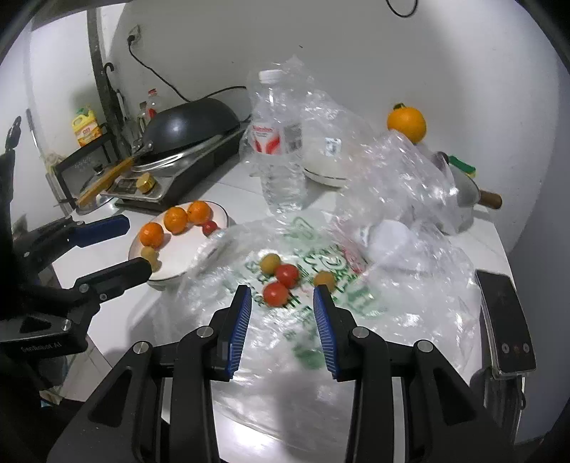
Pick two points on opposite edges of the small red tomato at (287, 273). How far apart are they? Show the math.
Actual size ~ 2.7 cm
Opposite edges: (278, 266), (296, 281)
Size in pixels = sqrt((296 - 278)**2 + (281 - 266)**2) = 23 px
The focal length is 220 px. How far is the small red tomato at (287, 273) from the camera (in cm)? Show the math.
Depth = focal length * actual size / size in pixels = 220 * 2.7 / 23 = 25.8 cm
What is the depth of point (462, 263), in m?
0.174
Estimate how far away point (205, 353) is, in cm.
6.7
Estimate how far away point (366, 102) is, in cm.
47.4
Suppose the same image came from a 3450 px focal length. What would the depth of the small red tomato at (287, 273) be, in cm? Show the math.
Depth = focal length * actual size / size in pixels = 3450 * 2.7 / 23 = 405.0 cm
